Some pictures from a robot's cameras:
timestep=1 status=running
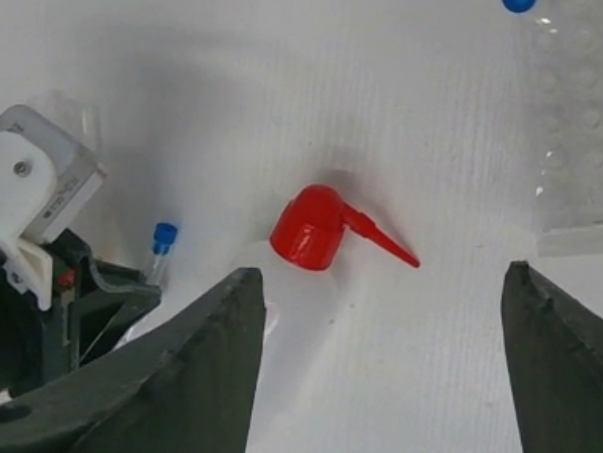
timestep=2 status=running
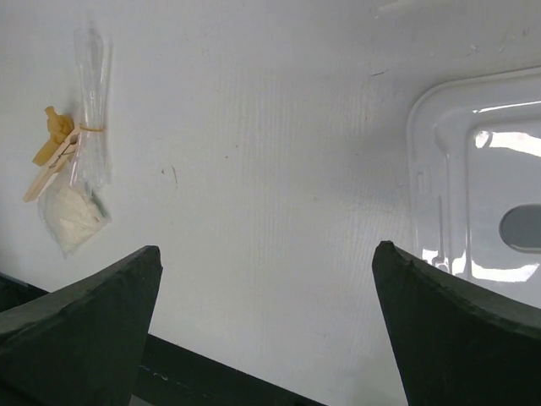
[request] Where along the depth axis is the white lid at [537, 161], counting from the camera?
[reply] 24.8 cm.
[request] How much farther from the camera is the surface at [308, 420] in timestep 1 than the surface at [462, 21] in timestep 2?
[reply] 16.0 cm.
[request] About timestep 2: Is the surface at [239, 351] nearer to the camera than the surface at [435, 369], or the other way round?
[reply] The surface at [435, 369].
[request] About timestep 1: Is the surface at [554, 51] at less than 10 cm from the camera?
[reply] No.
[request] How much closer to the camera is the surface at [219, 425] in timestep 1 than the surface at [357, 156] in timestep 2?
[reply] 19.9 cm.
